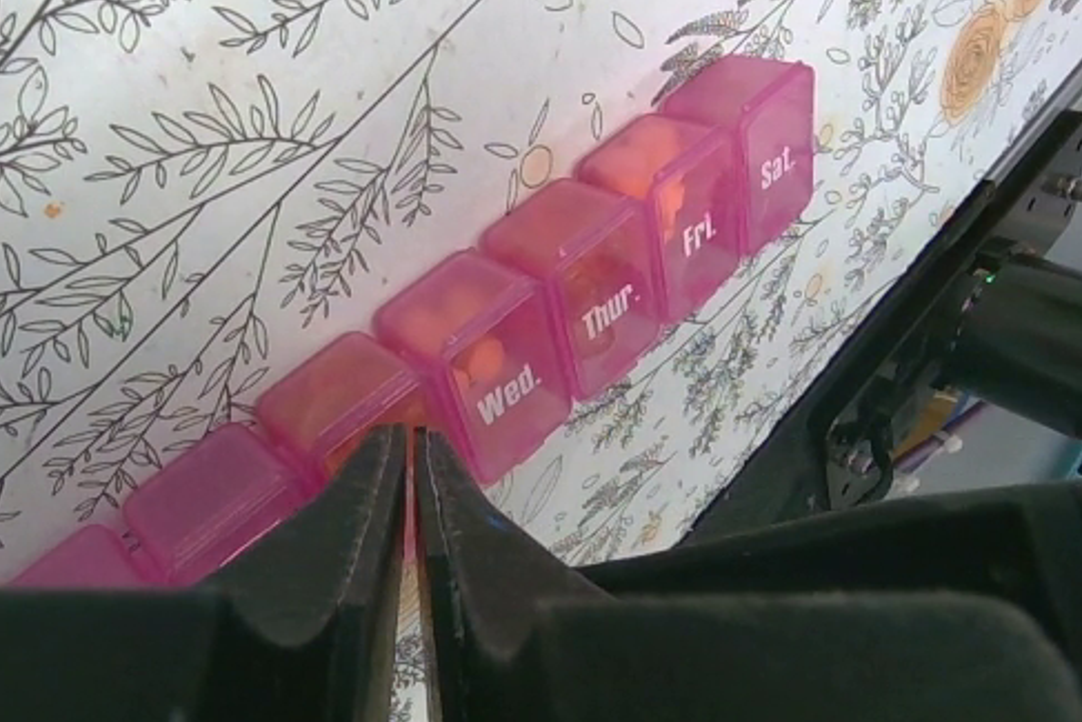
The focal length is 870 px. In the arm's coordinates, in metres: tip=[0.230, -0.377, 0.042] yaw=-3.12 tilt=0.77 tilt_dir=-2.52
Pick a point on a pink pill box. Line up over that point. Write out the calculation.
Pink pill box: at (472, 323)
Spot straight below the gripper: (405, 446)
Gap right in the image ≈ 0.020 m
Gap up in the image ≈ 0.015 m
Image right, in the arm's axes = (cos(yaw), sin(yaw)) = (cos(-3.12), sin(-3.12)) = (-1.000, -0.022)
Image up, in the arm's axes = (-sin(yaw), cos(yaw)) = (0.022, -1.000)
Move = gap right * image right + gap up * image up = 0.020 * (-1.000, -0.022) + 0.015 * (0.022, -1.000) = (-0.020, -0.015) m
Target = tip + move = (0.230, -0.377) + (-0.020, -0.015) = (0.210, -0.392) m
Length of the move = sqrt((-0.020)^2 + (-0.015)^2) = 0.025 m
Lined up before moving (within 0.02 m)? 0.025 >= 0.02, so no
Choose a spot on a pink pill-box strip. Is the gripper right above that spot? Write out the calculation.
Pink pill-box strip: at (532, 321)
Spot straight below the gripper: (405, 446)
Gap right in the image ≈ 0.032 m
Gap up in the image ≈ 0.012 m
Image right, in the arm's axes = (cos(yaw), sin(yaw)) = (cos(-3.12), sin(-3.12)) = (-1.000, -0.022)
Image up, in the arm's axes = (-sin(yaw), cos(yaw)) = (0.022, -1.000)
Move = gap right * image right + gap up * image up = 0.032 * (-1.000, -0.022) + 0.012 * (0.022, -1.000) = (-0.032, -0.013) m
Target = tip + move = (0.230, -0.377) + (-0.032, -0.013) = (0.198, -0.390) m
Length of the move = sqrt((-0.032)^2 + (-0.013)^2) = 0.035 m
Lined up (within 0.02 m)? 0.035 >= 0.02, so no
